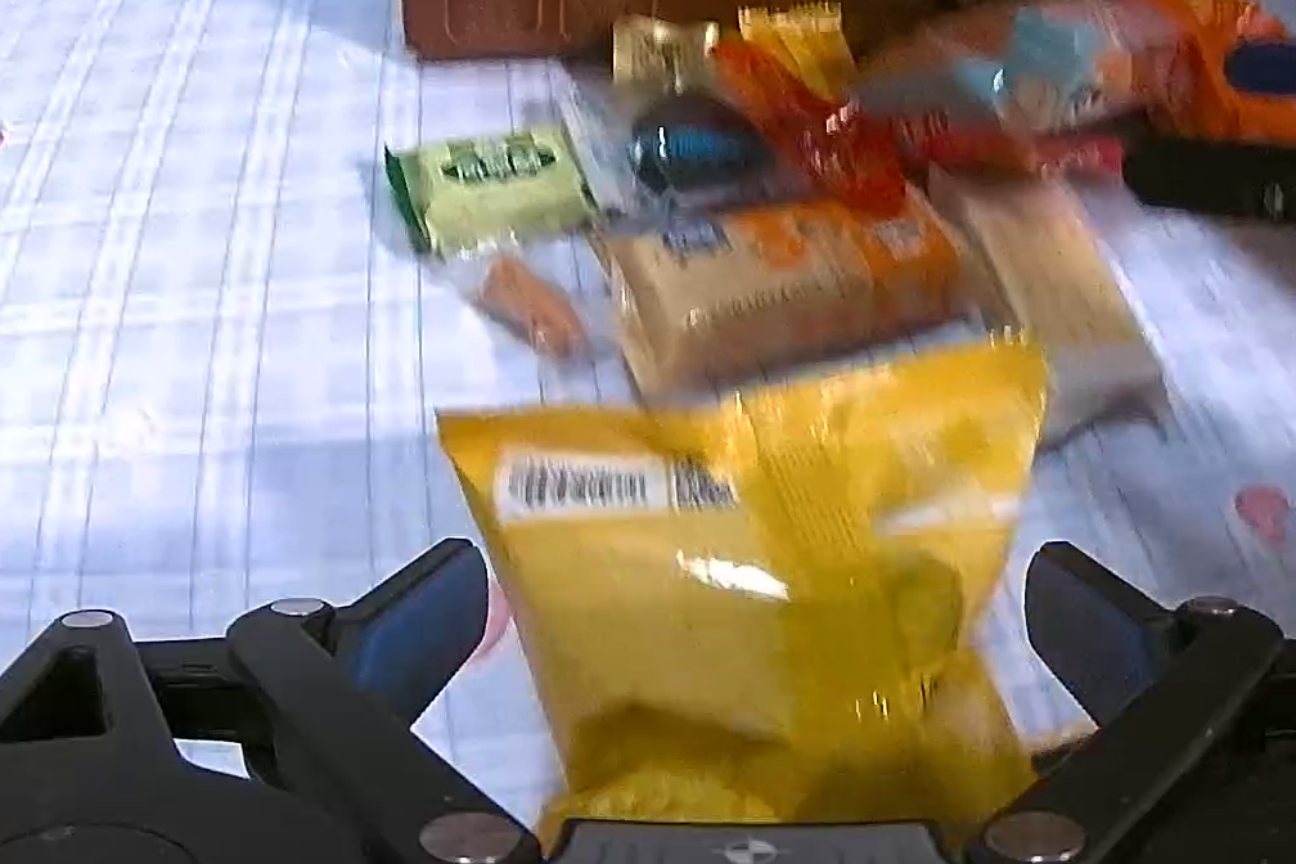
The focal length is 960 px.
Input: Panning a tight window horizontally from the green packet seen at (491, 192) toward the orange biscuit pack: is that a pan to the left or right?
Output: Right
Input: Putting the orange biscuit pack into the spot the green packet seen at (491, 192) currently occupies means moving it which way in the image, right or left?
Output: Left
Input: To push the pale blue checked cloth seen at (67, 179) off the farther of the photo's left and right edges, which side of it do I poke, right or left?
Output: Left
